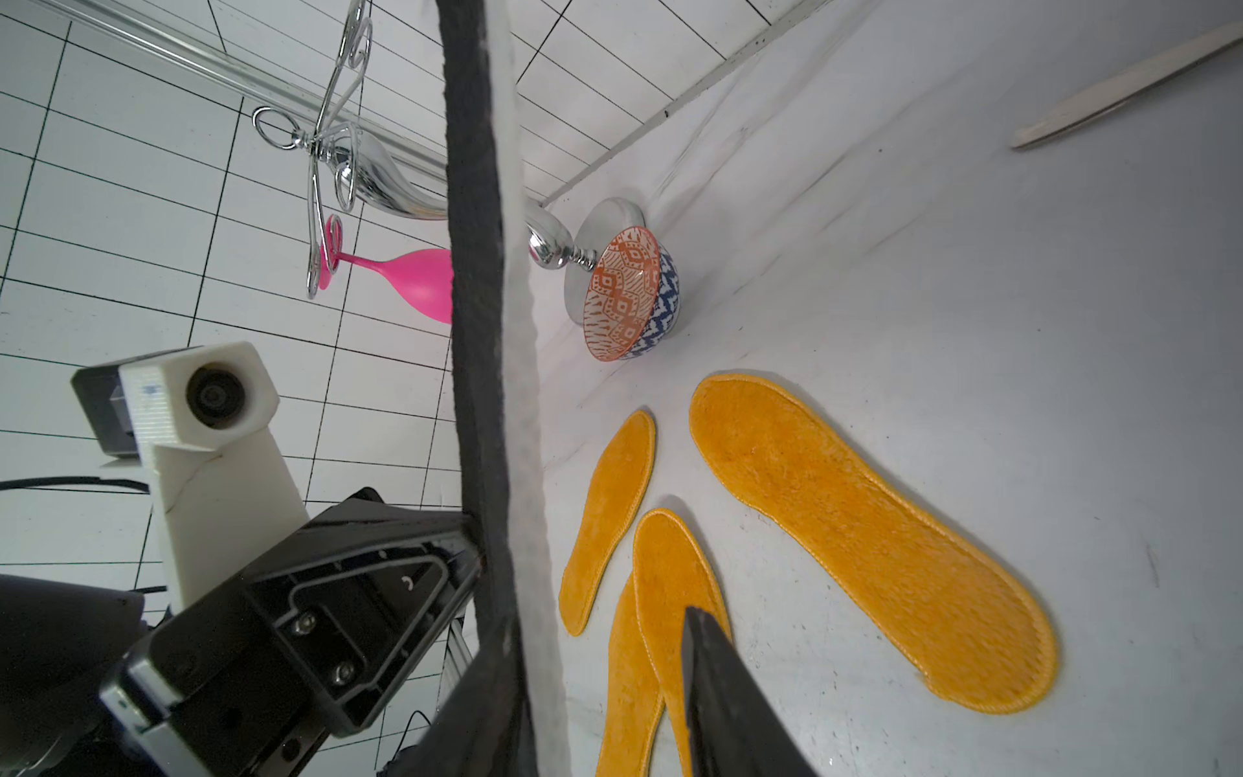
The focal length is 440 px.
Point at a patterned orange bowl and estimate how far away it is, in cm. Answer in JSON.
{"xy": [632, 292], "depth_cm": 43.8}
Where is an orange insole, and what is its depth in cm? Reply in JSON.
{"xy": [964, 621], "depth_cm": 19.5}
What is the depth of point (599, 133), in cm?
59.6
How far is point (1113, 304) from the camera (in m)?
0.177
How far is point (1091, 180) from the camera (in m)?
0.188
